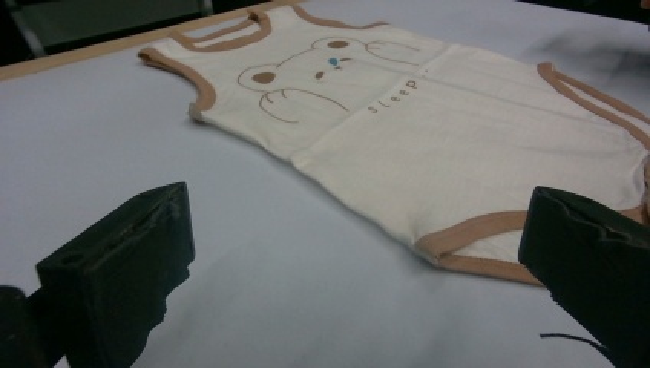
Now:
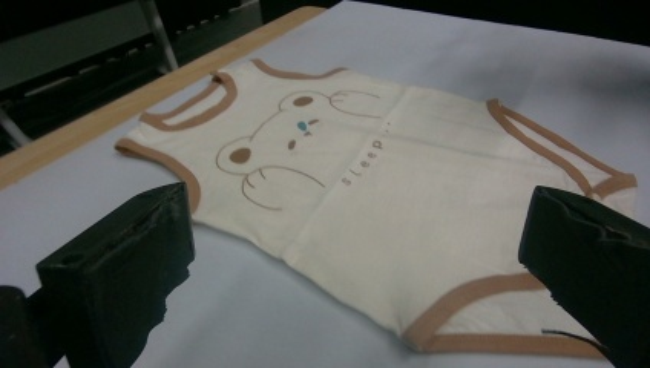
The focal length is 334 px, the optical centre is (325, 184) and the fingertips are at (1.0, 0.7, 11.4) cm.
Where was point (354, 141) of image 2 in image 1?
[387, 80]
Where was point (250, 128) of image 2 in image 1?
[279, 58]
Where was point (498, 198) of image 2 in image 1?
[544, 144]
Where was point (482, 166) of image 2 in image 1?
[527, 115]
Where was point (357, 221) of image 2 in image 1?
[379, 143]
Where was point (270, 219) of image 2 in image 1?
[284, 129]
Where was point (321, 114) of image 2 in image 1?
[354, 55]
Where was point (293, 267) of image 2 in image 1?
[300, 169]
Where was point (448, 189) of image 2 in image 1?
[486, 129]
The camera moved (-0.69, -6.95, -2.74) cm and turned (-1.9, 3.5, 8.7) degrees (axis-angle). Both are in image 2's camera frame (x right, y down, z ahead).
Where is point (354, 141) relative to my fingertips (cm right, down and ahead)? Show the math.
Same point in image 1: (387, 80)
Lens distortion: small
With the camera's turn undone = (387, 80) rotated by (1.9, -3.5, -8.7) degrees = (349, 62)
Disparity in y = 62 - 141 = -79 px
Pixels from centre = 62 - 184 = -122 px
Depth = (focal length * move down - pixels from centre * move ahead) / disparity = (334 * (-6.95) - (-122) * (-2.74)) / (-79) = (-2321.3 - 334.28) / (-79) = -2655.58 / (-79) = 33.6 cm
Right of the camera = (x - centre x) * depth / focal length = (354 - 325) * 33.6 / 334 = 2.9 cm
Down from the camera = (y - centre y) * depth / focal length = (141 - 184) * 33.6 / 334 = -4.3 cm
Offset = (right, down, depth) - fingertips = (2.9, -4.3, 33.6) - (1.0, 0.7, 11.4) = (1.9, -5.0, 22.2) cm
Would closing now pinch that exact spot? no
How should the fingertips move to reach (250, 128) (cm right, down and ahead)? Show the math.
Same point in image 1: (279, 58)
Lens distortion: small
With the camera's turn undone = (279, 58) rotated by (1.9, -3.5, -8.7) degrees = (237, 54)
Disparity in y = 54 - 128 = -74 px
Pixels from centre = 54 - 184 = -130 px
Depth = (focal length * move down - pixels from centre * move ahead) / disparity = (334 * (-6.95) - (-130) * (-2.74)) / (-74) = (-2321.3 - 356.2) / (-74) = -2677.5 / (-74) = 36.2 cm
Right of the camera = (x - centre x) * depth / focal length = (250 - 325) * 36.2 / 334 = -8.1 cm
Down from the camera = (y - centre y) * depth / focal length = (128 - 184) * 36.2 / 334 = -6.1 cm
Offset = (right, down, depth) - fingertips = (-8.1, -6.1, 36.2) - (1.0, 0.7, 11.4) = (-9.1, -6.8, 24.8) cm
Would closing now pinch that exact spot? no
